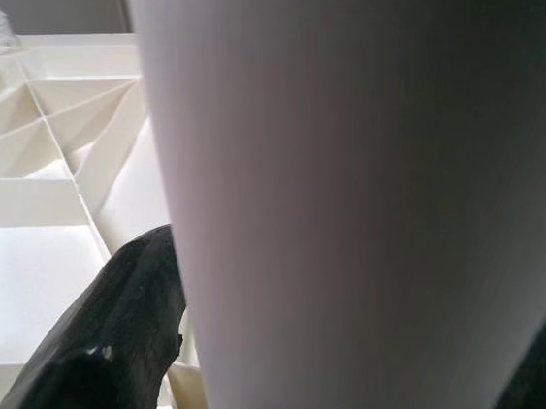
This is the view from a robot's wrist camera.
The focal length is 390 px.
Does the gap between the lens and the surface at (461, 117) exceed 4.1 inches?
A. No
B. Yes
A
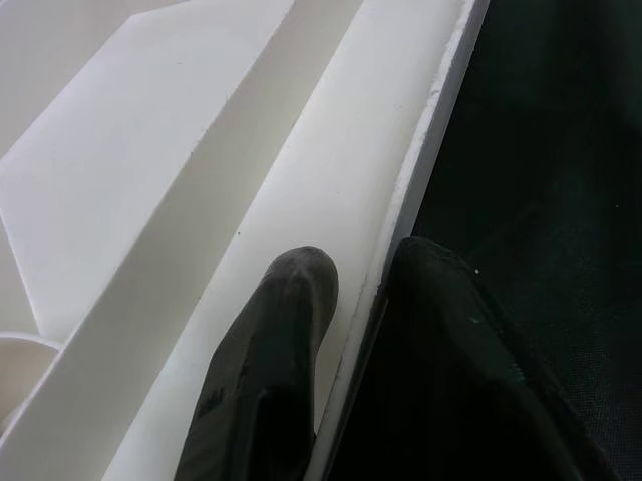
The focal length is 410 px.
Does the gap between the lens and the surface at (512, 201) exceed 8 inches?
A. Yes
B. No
B
